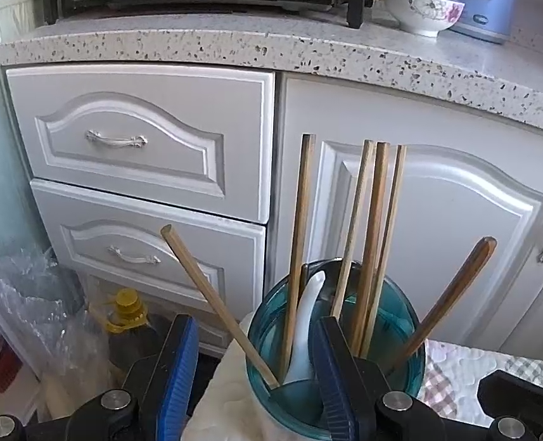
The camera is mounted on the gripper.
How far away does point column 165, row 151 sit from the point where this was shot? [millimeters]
~522 mm
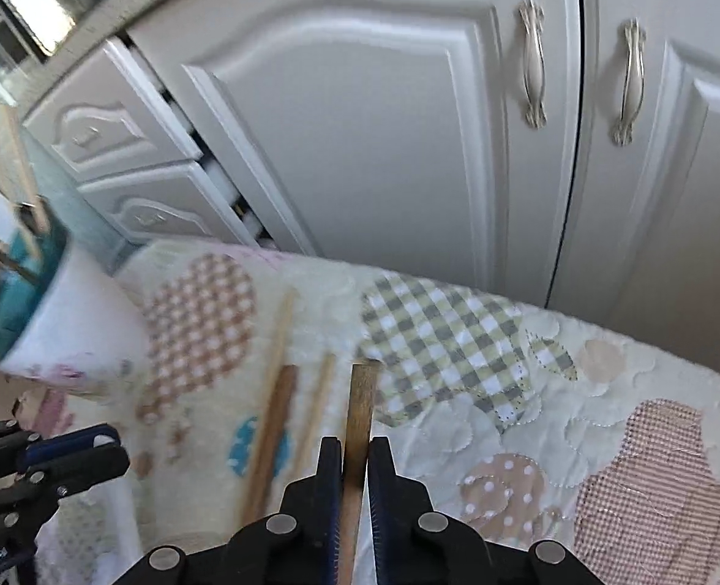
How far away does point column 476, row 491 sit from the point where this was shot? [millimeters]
~159 mm
